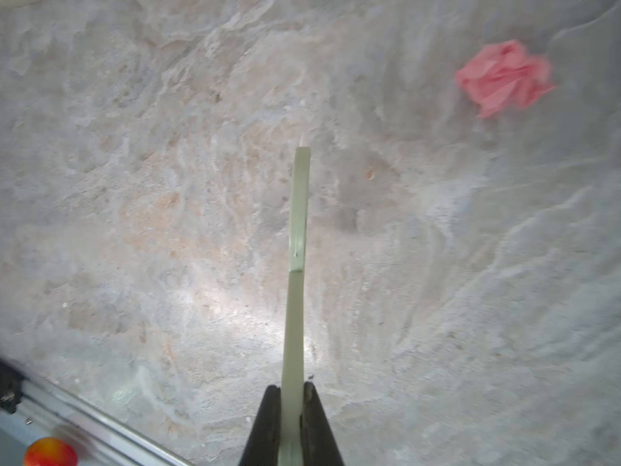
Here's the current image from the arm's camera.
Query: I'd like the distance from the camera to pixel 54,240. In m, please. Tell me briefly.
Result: Approximately 0.333 m.
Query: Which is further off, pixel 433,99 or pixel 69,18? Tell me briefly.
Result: Farther: pixel 69,18
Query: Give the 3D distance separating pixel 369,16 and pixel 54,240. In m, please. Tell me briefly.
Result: Best guess: 0.461 m.
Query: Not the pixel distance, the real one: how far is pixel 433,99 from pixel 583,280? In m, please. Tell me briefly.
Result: Roughly 0.191 m.
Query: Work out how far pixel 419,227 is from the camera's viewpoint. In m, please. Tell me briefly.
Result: Roughly 0.262 m from the viewpoint.
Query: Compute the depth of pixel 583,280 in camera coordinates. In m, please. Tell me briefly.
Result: Around 0.245 m.
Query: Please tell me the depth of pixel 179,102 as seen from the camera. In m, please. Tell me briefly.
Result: Pixel 179,102 sits about 0.289 m away.
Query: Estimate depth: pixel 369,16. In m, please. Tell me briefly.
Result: Close to 0.255 m.
